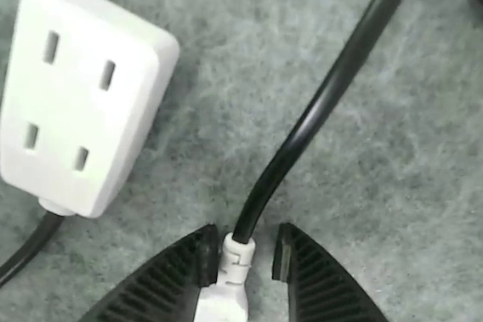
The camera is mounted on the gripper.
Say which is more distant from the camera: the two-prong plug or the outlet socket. two-prong plug
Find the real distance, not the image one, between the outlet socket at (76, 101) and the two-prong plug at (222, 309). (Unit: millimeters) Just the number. 74
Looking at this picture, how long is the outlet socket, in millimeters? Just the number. 50
